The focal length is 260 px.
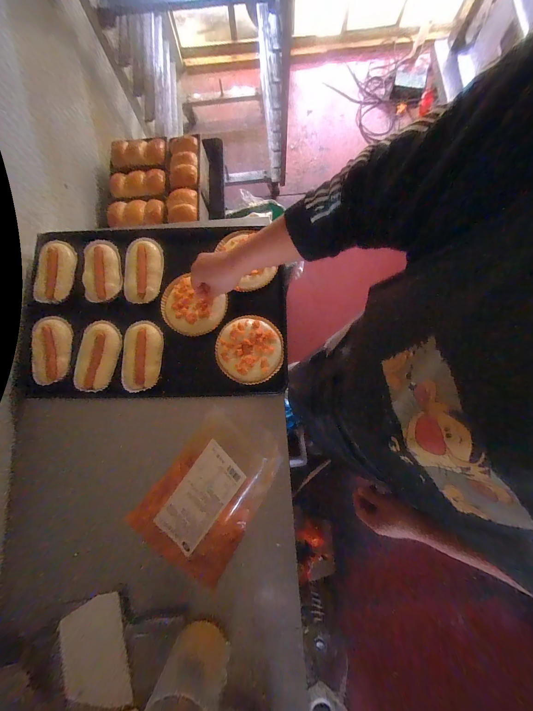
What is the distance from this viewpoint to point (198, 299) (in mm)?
592

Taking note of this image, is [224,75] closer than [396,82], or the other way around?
[396,82]

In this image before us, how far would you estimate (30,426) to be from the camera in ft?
1.933

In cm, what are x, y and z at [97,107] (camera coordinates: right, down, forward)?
(-71.3, -104.9, 110.3)

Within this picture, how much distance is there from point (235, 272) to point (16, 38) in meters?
1.341

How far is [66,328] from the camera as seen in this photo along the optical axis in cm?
61.1

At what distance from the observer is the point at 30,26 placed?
899mm

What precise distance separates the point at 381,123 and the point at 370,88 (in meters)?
0.306

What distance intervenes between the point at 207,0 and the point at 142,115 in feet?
1.507

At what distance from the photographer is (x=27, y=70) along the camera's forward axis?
97.6cm

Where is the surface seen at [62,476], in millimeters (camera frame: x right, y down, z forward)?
(-450, 267, 573)

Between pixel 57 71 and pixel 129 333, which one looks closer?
pixel 129 333

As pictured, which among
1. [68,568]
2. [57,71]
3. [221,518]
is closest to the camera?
[221,518]

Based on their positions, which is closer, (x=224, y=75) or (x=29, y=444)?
(x=29, y=444)

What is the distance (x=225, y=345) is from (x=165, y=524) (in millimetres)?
373

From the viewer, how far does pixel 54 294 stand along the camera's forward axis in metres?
0.615

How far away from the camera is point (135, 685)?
21.47 inches

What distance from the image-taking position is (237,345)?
1.884 feet

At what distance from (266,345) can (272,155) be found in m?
1.334

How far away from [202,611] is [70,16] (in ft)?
5.897

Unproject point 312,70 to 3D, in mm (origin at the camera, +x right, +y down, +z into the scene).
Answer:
(324, -2012, 1838)

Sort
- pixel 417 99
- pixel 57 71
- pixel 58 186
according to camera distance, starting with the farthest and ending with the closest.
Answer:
pixel 417 99, pixel 57 71, pixel 58 186

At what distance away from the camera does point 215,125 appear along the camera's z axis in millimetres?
1870
